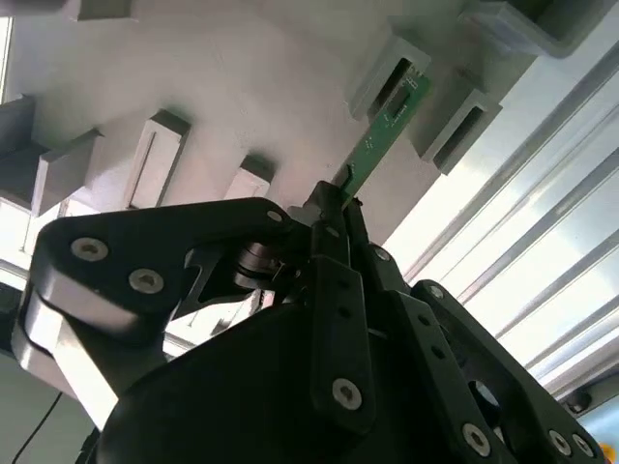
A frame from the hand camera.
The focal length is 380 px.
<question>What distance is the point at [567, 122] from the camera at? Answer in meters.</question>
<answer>0.182 meters</answer>
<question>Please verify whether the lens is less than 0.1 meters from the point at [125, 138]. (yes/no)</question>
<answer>no</answer>
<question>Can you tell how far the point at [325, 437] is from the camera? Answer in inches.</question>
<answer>2.4 inches</answer>
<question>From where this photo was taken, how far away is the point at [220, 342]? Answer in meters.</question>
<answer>0.073 meters</answer>
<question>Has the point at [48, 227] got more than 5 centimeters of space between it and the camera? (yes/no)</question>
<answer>yes</answer>
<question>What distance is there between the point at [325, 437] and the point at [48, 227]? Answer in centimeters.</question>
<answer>6.4 centimeters</answer>
